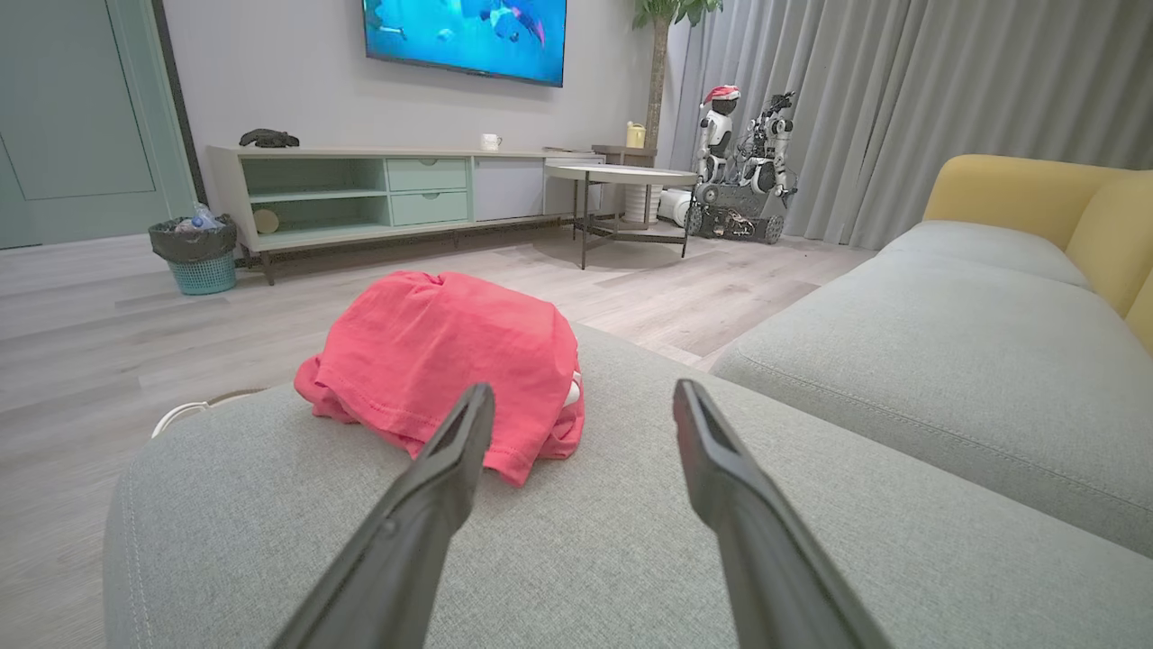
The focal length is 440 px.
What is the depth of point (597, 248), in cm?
267.2
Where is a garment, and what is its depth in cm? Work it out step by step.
Location: (434, 334)
Endpoints: (331, 329), (583, 414)
Span in the image = sqrt((583 - 331)^2 + (414 - 329)^2) = 266 px
Real span ≈ 21.5 cm
Depth = focal length * real span / span in the image = 440 * 21.5 / 266 = 35.6 cm
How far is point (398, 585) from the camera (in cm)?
6.4
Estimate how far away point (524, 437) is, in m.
0.291
